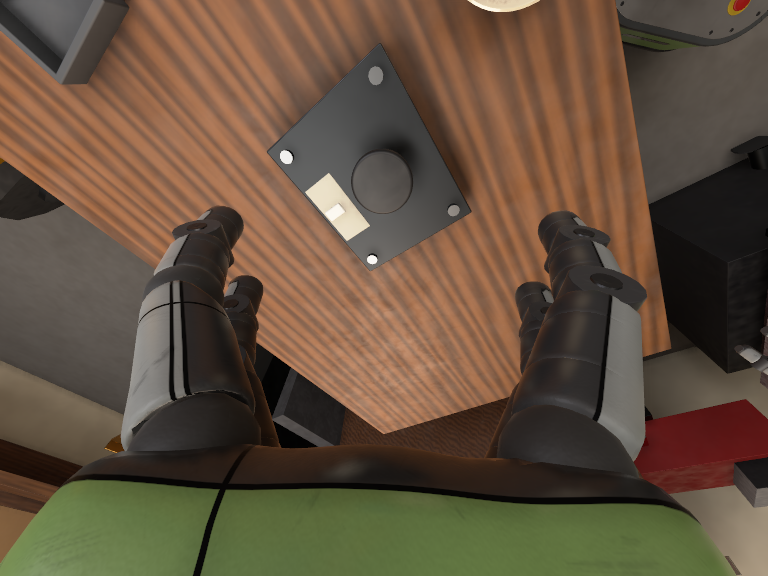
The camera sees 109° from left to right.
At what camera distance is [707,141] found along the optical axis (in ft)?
3.572

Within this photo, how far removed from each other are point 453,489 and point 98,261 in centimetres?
224.8

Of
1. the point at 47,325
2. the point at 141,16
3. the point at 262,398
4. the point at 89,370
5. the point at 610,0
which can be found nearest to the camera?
the point at 262,398

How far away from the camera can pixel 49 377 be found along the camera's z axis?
2.312 meters

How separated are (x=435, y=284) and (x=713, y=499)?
1.983 m

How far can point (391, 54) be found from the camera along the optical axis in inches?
12.72

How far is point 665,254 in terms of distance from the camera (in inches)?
47.69

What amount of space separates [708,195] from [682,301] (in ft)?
1.545

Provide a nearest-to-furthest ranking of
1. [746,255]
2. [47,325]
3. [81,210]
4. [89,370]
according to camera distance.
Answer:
[81,210] → [746,255] → [47,325] → [89,370]

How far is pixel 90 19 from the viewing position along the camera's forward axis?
0.952ft

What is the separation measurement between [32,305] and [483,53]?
2.861 metres

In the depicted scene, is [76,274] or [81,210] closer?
[81,210]

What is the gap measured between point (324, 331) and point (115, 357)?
2.468 metres

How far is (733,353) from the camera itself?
115.4cm

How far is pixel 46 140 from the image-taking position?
39.7cm

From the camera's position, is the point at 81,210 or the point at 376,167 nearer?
the point at 376,167

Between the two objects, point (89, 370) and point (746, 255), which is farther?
point (89, 370)

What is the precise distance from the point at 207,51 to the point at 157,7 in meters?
0.056

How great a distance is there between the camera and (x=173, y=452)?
37mm

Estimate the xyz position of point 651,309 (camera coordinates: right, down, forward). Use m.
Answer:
(0.514, 0.041, 0.531)

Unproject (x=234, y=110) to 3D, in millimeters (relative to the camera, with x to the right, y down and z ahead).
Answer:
(-197, -234, 364)

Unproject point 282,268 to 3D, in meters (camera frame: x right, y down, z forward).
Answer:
(-0.188, -0.036, 0.512)

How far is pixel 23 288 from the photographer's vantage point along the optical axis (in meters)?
1.721
